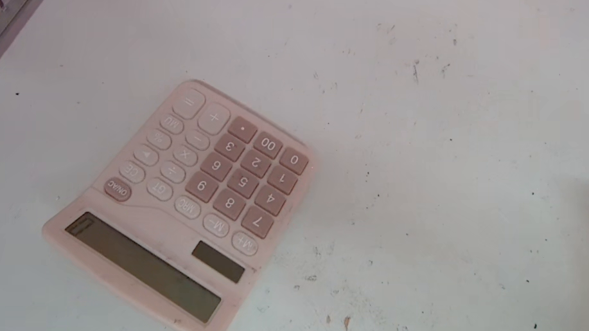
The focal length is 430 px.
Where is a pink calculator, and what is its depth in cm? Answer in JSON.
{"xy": [175, 225], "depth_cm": 27.1}
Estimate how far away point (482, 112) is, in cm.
36.3
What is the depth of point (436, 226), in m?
0.32
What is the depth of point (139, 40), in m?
0.35
